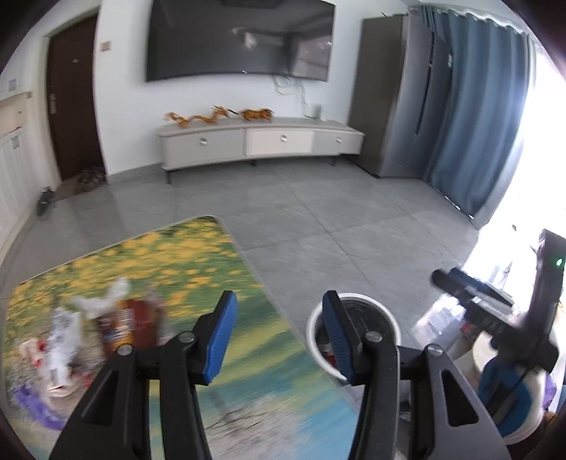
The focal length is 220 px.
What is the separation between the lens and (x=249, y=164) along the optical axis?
6.001 ft

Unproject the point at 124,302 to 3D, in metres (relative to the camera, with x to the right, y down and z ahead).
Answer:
(-0.182, 0.075, 0.198)

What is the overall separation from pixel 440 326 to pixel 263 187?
4.577ft

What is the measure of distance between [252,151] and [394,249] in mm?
1245

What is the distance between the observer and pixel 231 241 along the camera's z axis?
1.267ft

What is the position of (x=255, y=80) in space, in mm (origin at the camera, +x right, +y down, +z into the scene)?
(-203, -1307, 1448)

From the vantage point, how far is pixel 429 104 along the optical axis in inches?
57.36

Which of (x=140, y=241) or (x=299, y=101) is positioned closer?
(x=140, y=241)

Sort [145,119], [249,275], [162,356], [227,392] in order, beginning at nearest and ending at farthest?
[162,356] < [227,392] < [249,275] < [145,119]

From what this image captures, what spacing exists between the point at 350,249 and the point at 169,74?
173.7 centimetres

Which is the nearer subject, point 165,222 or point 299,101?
point 165,222

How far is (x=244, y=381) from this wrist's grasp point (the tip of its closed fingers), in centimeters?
15.4

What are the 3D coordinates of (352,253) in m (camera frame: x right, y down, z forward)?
(0.373, 0.077, 1.077)

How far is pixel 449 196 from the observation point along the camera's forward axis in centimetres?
183.7

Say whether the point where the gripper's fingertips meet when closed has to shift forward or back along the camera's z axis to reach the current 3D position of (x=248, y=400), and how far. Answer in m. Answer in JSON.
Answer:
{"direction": "forward", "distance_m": 0.059}

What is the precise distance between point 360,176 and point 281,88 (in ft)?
3.574

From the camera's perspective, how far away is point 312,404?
0.622 ft

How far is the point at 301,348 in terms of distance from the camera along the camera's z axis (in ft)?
0.801

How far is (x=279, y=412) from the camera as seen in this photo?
181mm

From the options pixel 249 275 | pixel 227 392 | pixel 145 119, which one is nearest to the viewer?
pixel 227 392

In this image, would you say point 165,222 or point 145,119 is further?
point 145,119

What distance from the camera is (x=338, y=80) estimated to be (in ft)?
5.502

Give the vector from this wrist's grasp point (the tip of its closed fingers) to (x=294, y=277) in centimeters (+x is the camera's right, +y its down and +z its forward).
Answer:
(6.1, 13.1, 79.3)

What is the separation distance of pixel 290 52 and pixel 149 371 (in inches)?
81.14

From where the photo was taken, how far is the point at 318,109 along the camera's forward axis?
1.833 metres

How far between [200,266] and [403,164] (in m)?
2.244

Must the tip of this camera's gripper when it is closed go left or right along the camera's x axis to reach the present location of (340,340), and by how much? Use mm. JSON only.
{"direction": "right", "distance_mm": 26}
